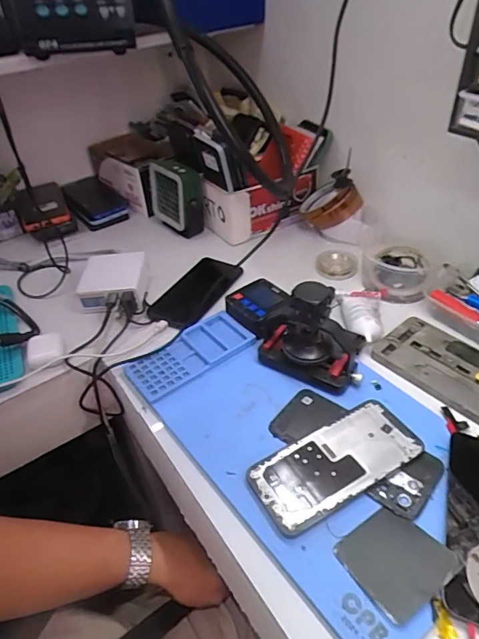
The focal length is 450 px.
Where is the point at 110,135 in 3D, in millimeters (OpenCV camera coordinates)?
(-264, -376, 917)

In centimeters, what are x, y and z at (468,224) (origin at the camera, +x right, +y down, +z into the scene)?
(31.2, -12.9, 61.0)

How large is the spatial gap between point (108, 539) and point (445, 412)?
372mm

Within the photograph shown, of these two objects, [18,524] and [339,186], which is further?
[339,186]

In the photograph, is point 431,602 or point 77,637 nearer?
point 431,602

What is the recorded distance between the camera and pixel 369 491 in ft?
1.30

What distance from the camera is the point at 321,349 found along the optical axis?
48.7 centimetres

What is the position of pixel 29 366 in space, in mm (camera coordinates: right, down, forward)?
(-254, 57, 541)

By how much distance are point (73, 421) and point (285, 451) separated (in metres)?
0.31

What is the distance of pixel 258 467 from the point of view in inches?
16.43

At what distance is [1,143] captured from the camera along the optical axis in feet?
2.42

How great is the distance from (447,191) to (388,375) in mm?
301

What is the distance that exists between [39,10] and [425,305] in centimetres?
63.3

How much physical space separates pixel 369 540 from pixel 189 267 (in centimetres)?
46.4

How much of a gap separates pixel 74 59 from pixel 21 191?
0.859 ft

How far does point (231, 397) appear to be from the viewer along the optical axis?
0.49 metres

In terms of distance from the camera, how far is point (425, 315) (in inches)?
23.00

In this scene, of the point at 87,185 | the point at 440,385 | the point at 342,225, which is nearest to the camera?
the point at 440,385

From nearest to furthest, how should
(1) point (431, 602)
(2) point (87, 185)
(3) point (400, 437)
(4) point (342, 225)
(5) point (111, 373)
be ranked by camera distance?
(1) point (431, 602) < (3) point (400, 437) < (5) point (111, 373) < (4) point (342, 225) < (2) point (87, 185)

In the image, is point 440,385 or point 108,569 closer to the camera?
point 108,569

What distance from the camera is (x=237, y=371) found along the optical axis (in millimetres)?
519

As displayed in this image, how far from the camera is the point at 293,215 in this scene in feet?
2.56

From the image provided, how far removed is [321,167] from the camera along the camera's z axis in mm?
761
